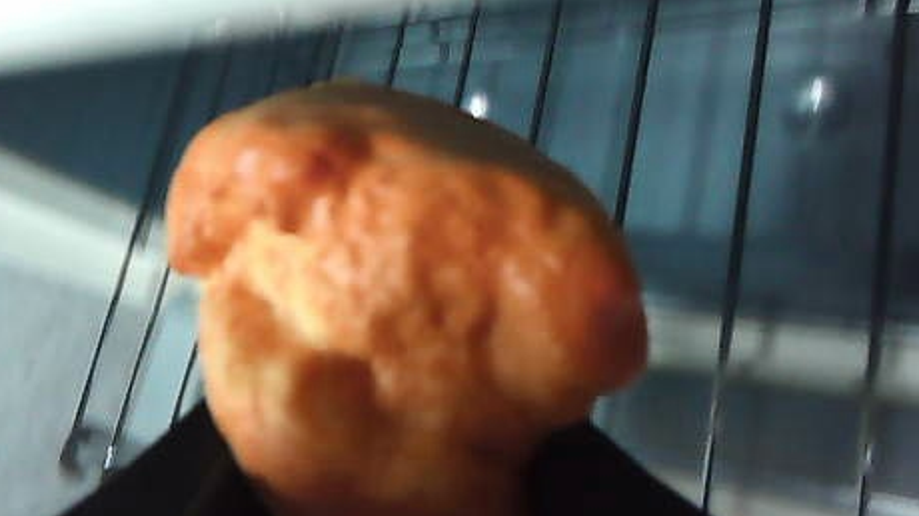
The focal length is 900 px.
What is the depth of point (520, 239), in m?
0.082
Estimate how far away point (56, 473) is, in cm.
38.4
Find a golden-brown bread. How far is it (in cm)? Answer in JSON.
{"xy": [420, 305], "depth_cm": 7.9}
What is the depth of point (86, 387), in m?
0.397
